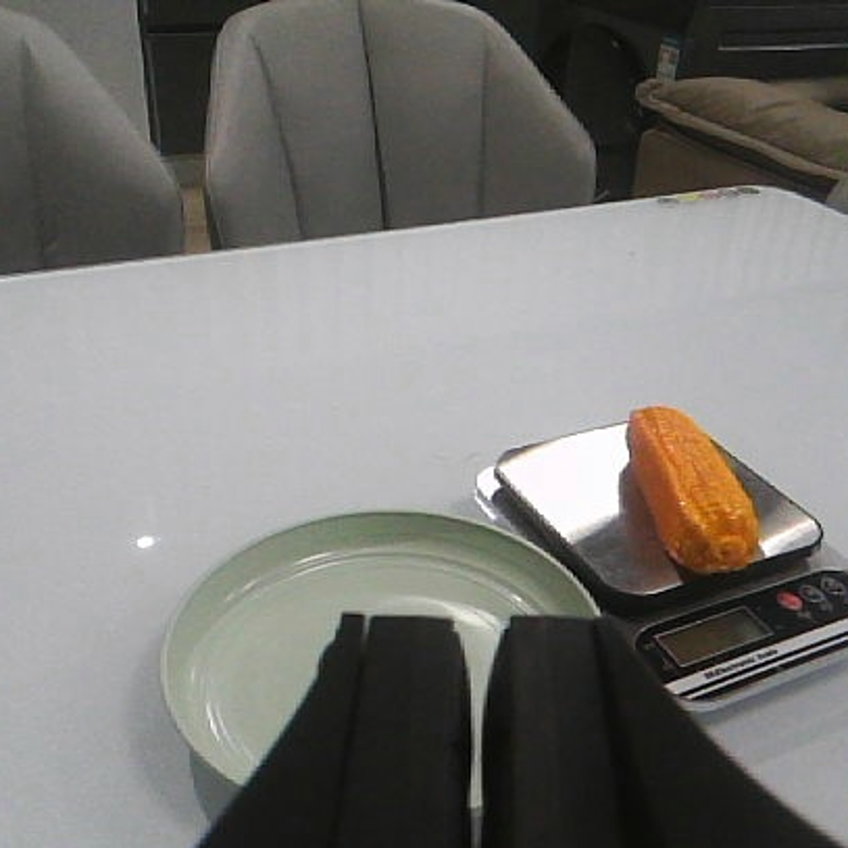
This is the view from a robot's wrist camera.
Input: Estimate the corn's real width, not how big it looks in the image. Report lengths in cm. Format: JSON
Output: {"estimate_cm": 4.6}
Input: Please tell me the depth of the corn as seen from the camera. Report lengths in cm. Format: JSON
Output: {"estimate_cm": 47.4}
